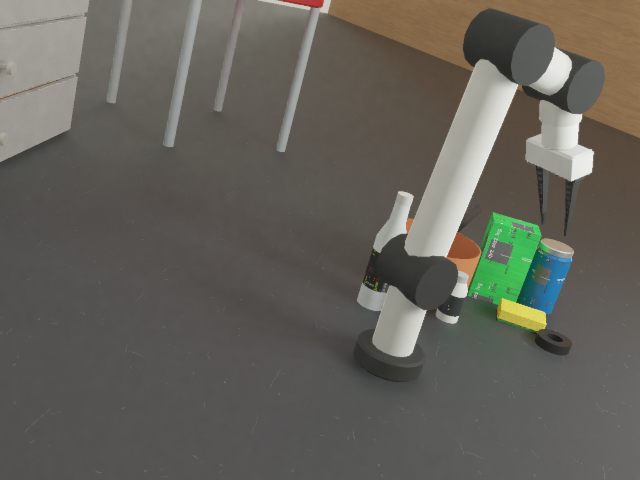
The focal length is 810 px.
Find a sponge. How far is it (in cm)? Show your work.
Position in the image: (520, 316)
Edges: (497, 308), (545, 325)
Size in pixels = √((545 - 497)² + (325 - 308)²) = 51 px
Actual size ≈ 10.1 cm
Depth = focal length · actual size / size in pixels = 810 · 10.1 / 51 = 160.4 cm
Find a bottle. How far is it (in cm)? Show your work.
Position in the image: (454, 301)
Edges: (444, 320), (467, 274)
Size in pixels = √((467 - 444)² + (320 - 274)²) = 51 px
Actual size ≈ 10.1 cm
Depth = focal length · actual size / size in pixels = 810 · 10.1 / 51 = 160.4 cm
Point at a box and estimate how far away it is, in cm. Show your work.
Position in the image: (504, 259)
Edges: (490, 302), (517, 219)
Size in pixels = √((517 - 490)² + (302 - 219)²) = 87 px
Actual size ≈ 18.6 cm
Depth = focal length · actual size / size in pixels = 810 · 18.6 / 87 = 173.2 cm
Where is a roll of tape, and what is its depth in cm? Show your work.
Position in the image: (553, 342)
Edges: (536, 335), (569, 348)
Size in pixels = √((569 - 536)² + (348 - 335)²) = 35 px
Actual size ≈ 6.8 cm
Depth = focal length · actual size / size in pixels = 810 · 6.8 / 35 = 157.4 cm
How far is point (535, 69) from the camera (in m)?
1.18
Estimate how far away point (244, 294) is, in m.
1.47
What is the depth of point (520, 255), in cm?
169.2
